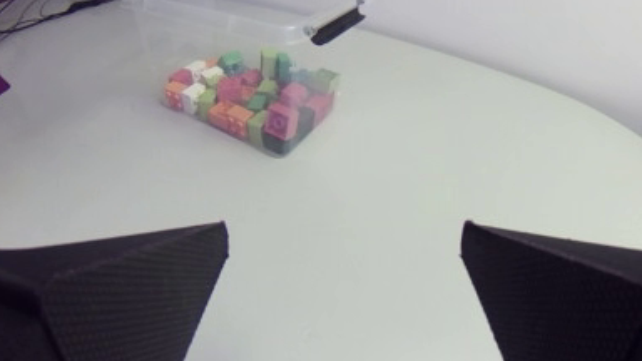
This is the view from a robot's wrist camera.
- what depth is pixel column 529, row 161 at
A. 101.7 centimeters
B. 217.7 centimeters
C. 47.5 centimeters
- C
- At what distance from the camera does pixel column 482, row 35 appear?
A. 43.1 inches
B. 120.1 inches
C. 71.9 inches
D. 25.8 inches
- D
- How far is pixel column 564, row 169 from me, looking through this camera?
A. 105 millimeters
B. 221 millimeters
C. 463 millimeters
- C
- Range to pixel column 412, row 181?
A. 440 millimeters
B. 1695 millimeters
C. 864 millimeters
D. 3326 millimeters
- A
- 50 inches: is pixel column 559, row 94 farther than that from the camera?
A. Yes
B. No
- B
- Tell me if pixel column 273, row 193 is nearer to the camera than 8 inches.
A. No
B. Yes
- A
